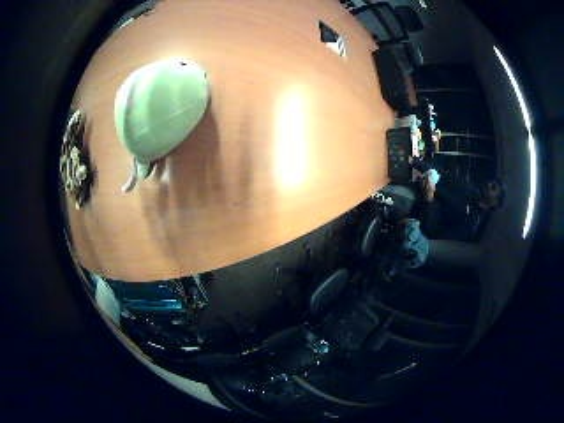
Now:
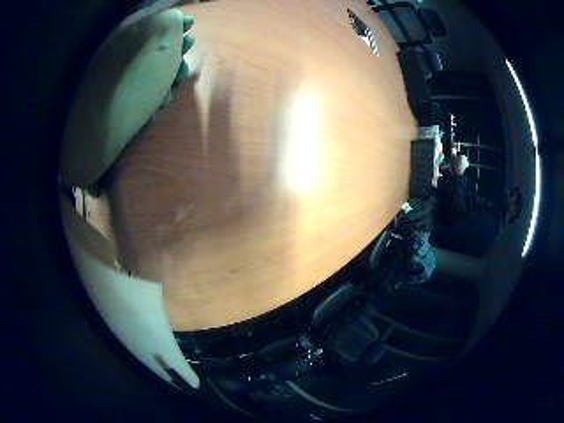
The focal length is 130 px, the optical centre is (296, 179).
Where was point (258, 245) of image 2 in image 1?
[250, 187]
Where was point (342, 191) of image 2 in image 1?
[309, 159]
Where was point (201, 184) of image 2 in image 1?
[220, 145]
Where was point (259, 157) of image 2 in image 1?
[251, 133]
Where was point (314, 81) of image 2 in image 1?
[283, 89]
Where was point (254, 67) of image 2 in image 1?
[247, 84]
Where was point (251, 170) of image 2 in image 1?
[247, 139]
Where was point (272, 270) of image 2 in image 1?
[260, 210]
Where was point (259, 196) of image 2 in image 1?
[251, 154]
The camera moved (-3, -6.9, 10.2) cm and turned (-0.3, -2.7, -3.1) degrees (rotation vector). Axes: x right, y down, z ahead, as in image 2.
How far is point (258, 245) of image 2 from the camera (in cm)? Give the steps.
Match in image 1: (250, 187)
Lens distortion: too large to triangulate
Depth by eye ≈ 14.1 cm
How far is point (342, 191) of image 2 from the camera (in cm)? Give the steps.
Match in image 1: (309, 159)
Lens distortion: small
Without the rotation = (309, 159) rotated by (0.3, 2.7, 3.1) degrees = (316, 159)
Shift in y = 159 − 191 = -32 px
Pixels from centre = 159 − 179 = -20 px
Depth = (focal length × move down − pixels from centre × move ahead) ÷ shift = (130 × (-6.9) − (-20) × 10.2) ÷ (-32) = (-897 − (-204)) ÷ (-32) = -693 ÷ (-32) = 21.7 cm
